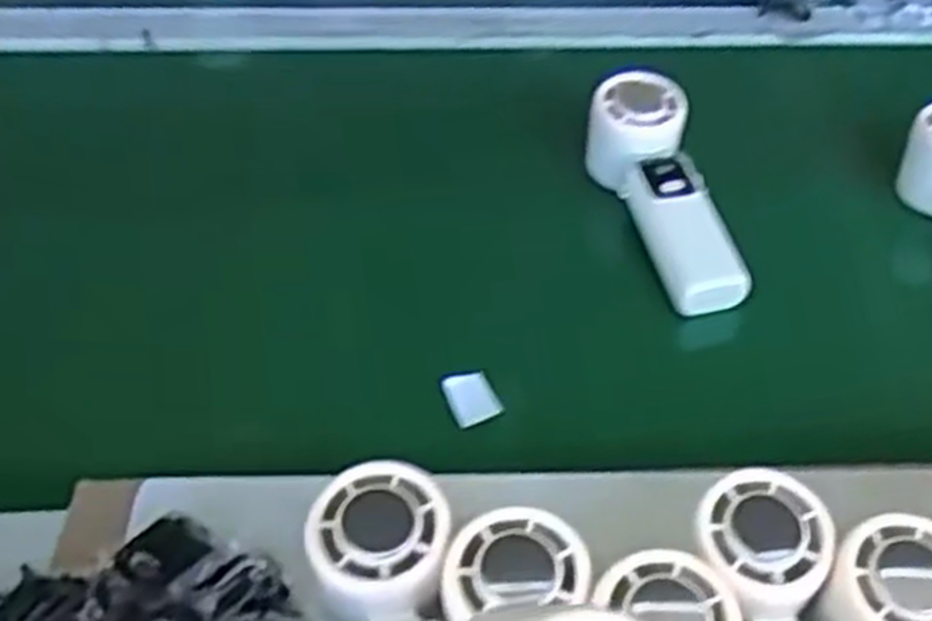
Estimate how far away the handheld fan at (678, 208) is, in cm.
63.4
